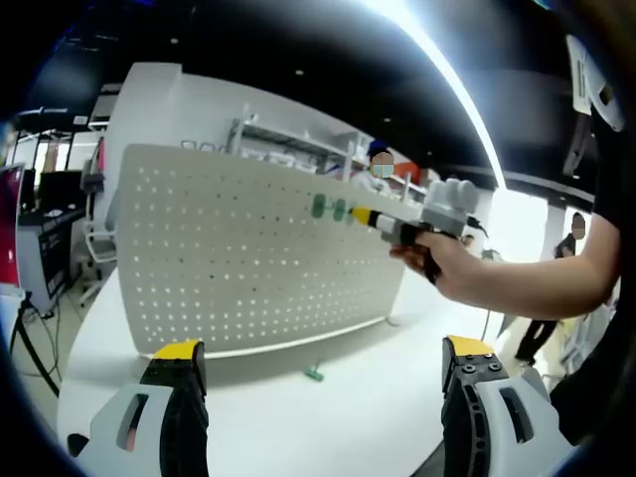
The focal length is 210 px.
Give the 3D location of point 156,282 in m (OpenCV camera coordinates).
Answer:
(-0.257, 0.062, 0.252)

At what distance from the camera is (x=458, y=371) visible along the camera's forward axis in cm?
6.5

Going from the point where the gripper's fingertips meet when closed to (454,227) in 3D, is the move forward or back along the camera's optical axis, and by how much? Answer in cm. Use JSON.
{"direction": "forward", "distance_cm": 10.9}

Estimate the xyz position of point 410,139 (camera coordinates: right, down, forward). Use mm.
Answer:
(1709, -1978, 3432)

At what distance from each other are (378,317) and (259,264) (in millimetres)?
441

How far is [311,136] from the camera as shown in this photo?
295.6 cm

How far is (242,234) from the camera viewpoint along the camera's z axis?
12.61 inches

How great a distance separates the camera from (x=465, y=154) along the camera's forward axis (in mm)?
3335

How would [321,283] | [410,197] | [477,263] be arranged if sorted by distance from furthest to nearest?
[410,197] > [321,283] > [477,263]

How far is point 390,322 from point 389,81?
2.76 metres

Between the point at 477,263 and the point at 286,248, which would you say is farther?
the point at 286,248

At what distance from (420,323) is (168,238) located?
2.443 ft

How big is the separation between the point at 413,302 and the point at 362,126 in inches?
134.65

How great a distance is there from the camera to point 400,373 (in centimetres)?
38.9

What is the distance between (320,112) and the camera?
292.0 centimetres

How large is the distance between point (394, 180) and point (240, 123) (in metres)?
2.76

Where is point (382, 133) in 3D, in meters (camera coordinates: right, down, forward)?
(1.132, -2.043, 3.453)

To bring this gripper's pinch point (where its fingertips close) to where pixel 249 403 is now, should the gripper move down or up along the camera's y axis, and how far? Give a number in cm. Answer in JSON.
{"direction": "down", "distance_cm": 21.2}

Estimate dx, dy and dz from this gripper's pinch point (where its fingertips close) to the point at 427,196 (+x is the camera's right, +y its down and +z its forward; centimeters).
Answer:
(14.7, -11.4, 13.2)

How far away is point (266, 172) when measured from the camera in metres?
0.32

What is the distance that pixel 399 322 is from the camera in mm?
634

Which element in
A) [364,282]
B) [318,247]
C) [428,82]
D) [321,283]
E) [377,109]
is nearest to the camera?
[318,247]

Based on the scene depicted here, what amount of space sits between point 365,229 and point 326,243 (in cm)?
11.1

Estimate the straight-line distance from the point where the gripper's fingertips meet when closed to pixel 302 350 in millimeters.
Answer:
368

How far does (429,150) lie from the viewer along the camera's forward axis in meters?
3.65

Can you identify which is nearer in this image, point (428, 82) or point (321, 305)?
point (321, 305)

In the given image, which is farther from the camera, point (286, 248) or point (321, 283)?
point (321, 283)
